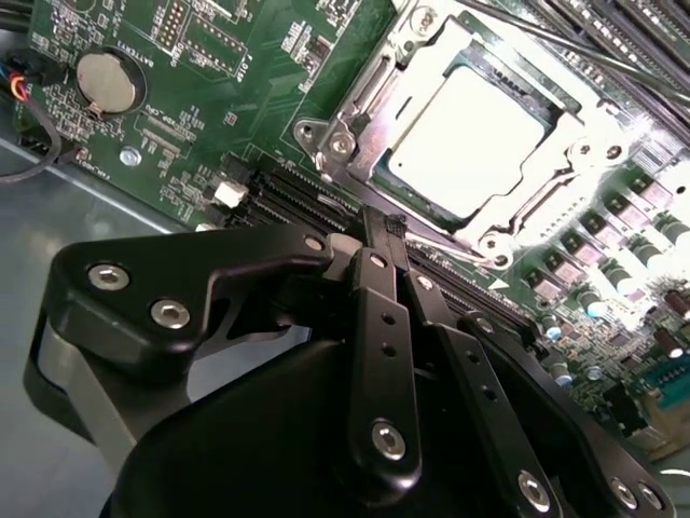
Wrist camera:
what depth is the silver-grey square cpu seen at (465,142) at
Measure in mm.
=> Approximately 144mm
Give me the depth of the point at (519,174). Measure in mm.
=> Approximately 150mm
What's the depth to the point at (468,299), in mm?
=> Approximately 187mm
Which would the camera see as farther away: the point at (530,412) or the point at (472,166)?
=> The point at (472,166)
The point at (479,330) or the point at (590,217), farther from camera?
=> The point at (590,217)
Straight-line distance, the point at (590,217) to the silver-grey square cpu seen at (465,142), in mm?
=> Approximately 62mm
